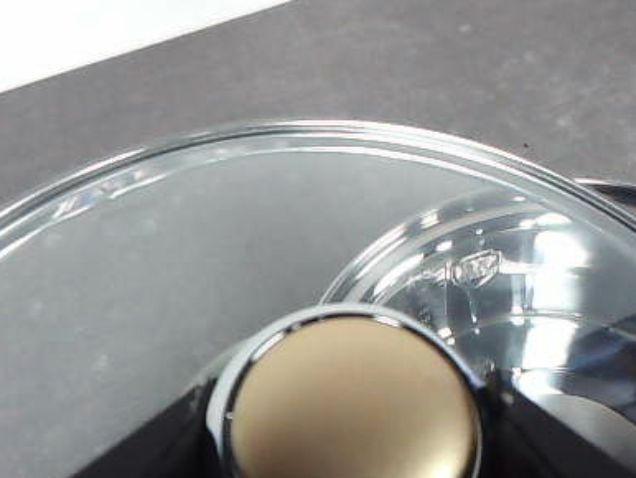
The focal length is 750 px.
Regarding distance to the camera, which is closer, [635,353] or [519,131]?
[635,353]

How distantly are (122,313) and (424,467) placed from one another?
0.097 meters

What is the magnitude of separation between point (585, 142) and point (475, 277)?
1.442ft

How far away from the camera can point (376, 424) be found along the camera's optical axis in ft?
0.337

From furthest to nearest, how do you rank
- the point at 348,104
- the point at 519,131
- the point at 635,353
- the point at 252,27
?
the point at 252,27 > the point at 348,104 > the point at 519,131 > the point at 635,353

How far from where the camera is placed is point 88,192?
0.173 meters

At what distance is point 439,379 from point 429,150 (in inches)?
3.30

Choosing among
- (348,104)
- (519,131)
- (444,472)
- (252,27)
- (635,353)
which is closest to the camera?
(444,472)

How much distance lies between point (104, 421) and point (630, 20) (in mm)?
626

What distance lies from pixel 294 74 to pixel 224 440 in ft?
1.997

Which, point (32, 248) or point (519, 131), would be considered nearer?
point (32, 248)

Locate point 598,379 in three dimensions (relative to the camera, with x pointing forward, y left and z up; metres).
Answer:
(0.168, -0.064, -0.032)

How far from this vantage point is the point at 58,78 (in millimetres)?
743

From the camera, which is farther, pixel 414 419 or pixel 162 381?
pixel 162 381

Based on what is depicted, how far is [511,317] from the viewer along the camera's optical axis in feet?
0.567

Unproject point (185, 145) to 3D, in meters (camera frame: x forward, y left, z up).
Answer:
(0.179, 0.031, 0.022)

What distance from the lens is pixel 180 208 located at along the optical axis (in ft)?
0.579

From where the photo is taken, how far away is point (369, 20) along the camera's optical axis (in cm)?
71.9

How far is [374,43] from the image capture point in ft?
2.282

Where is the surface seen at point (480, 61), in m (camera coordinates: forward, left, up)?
(0.654, -0.143, 0.156)

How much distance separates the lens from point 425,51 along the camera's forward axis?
67.5 centimetres

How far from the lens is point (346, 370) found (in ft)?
0.351

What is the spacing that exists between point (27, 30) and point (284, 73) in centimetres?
23.0
